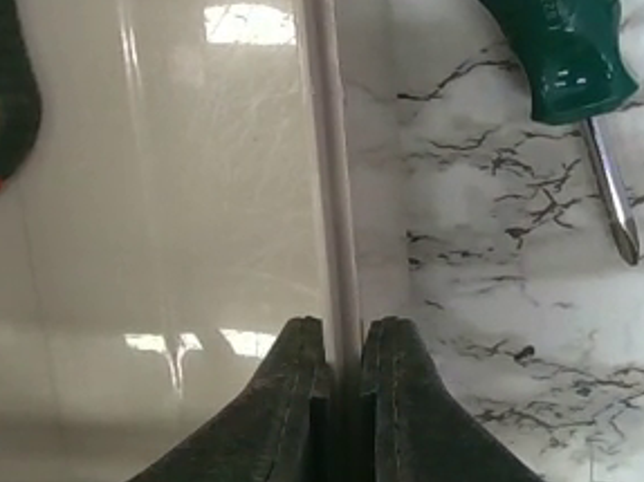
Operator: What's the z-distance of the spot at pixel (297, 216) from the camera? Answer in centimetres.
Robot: 23 centimetres.
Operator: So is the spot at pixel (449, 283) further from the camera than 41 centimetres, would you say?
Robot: No.
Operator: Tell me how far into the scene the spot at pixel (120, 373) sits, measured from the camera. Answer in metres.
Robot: 0.26 metres.
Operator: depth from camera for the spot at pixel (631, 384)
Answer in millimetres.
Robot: 218 millimetres.
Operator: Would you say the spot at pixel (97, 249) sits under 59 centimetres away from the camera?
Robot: Yes.
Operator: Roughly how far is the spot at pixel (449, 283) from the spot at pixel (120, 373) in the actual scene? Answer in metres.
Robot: 0.10 metres.
